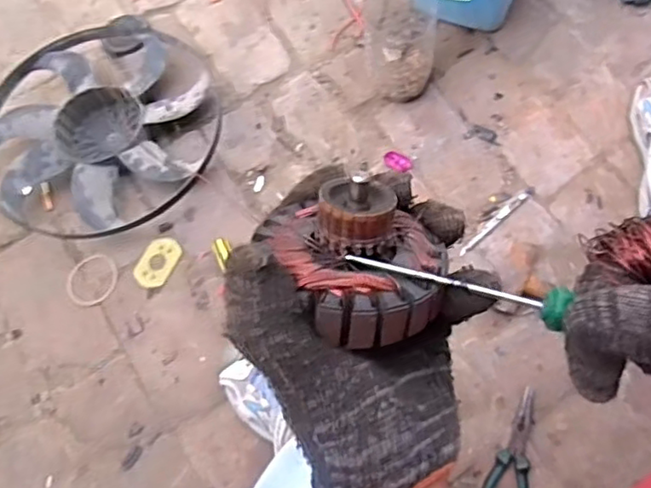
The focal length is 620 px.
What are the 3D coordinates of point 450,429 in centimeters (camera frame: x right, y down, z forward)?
(5.5, 7.9, 26.3)

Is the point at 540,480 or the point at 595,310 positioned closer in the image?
the point at 595,310

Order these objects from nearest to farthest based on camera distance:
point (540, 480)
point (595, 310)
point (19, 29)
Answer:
1. point (595, 310)
2. point (540, 480)
3. point (19, 29)

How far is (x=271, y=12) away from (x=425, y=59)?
29.1 centimetres

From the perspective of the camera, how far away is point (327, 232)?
24.1cm

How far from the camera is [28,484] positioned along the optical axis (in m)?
0.898

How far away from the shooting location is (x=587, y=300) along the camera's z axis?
218 millimetres

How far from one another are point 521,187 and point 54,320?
2.251ft

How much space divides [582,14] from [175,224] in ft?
2.311

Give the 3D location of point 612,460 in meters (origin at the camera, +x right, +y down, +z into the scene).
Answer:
(0.366, 0.276, 0.743)

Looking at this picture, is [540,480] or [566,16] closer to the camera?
[540,480]

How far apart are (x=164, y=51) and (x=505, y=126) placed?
0.543 metres

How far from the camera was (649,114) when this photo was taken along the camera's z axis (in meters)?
0.805

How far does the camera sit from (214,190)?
972 mm

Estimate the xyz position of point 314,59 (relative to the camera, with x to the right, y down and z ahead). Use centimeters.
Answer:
(-0.9, -29.5, 101.0)

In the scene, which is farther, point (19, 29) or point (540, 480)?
point (19, 29)

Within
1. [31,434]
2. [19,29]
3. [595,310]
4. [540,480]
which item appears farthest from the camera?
[19,29]

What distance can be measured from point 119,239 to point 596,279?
0.842 meters

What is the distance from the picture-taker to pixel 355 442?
230 mm

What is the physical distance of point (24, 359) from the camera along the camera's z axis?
0.956m

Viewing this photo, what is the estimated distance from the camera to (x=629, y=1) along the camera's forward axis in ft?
3.037

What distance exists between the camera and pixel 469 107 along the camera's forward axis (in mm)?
935

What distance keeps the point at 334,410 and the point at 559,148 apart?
76.5 centimetres
